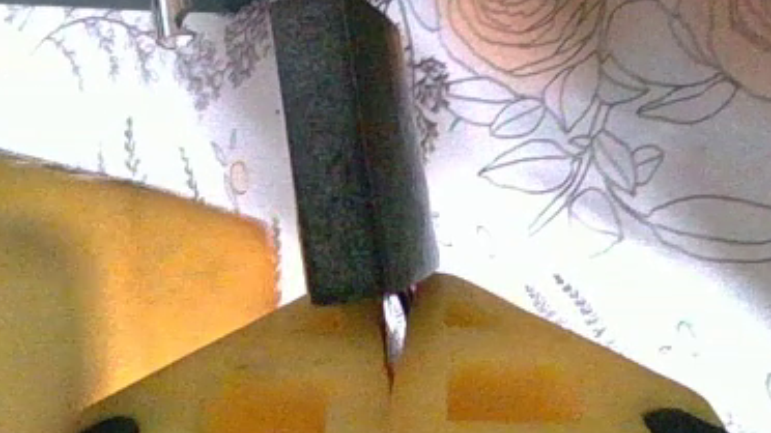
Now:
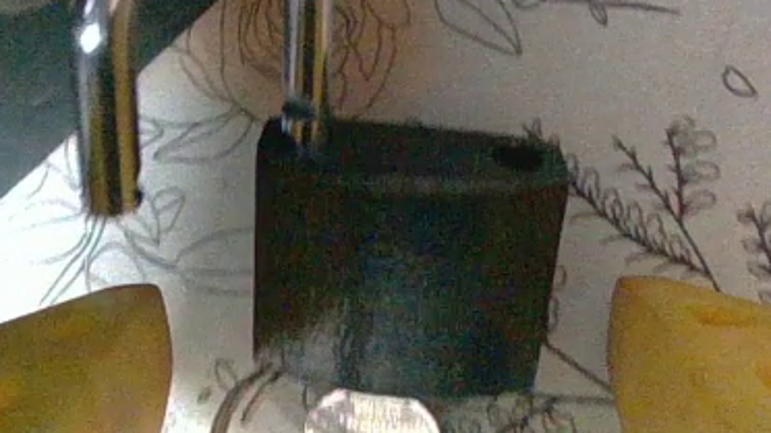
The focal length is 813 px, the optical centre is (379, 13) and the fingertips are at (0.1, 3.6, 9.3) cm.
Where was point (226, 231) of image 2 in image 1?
[704, 195]
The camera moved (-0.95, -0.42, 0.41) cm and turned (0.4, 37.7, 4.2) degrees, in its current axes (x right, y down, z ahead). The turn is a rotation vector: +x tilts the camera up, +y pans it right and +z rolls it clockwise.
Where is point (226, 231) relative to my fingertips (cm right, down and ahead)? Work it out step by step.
Same point in image 1: (704, 195)
Lens distortion: small
Corrected for the turn = (704, 195) rotated by (-0.4, -37.7, -4.2) degrees = (160, 190)
Shift in x = 160 - 226 = -66 px
Pixels from centre = 160 - 379 = -219 px
Depth = (focal length * move right - pixels from centre * move ahead) / shift = (813 * (-0.95) - (-219) * 0.41) / (-66) = (-772.35 - (-89.79)) / (-66) = -682.56 / (-66) = 10.3 cm
Right of the camera = (x - centre x) * depth / focal length = (226 - 379) * 10.3 / 813 = -1.9 cm
Down from the camera = (y - centre y) * depth / focal length = (231 - 13) * 10.3 / 813 = 2.8 cm
Offset = (right, down, depth) - fingertips = (-1.9, 2.8, 10.3) - (0.1, 3.6, 9.3) = (-2.0, -0.8, 1.0) cm
Between the fingers? maybe
